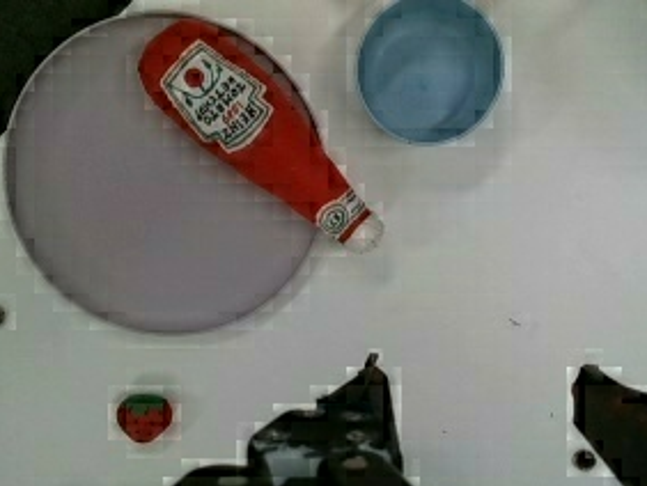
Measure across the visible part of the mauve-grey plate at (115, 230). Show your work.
True size ~ 22.9 cm
Opposite edges: (51, 58), (226, 324)
Size in the image = sqrt((226 - 51)**2 + (324 - 58)**2) = 318 px
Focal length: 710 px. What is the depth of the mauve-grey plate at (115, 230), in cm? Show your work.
Distance = focal length * true size / size in the image = 710 * 22.9 / 318 = 51.1 cm
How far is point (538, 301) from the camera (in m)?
0.55
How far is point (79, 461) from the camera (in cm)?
54.2
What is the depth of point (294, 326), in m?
0.55
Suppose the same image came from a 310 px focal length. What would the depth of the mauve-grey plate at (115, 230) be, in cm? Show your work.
Distance = focal length * true size / size in the image = 310 * 22.9 / 318 = 22.3 cm
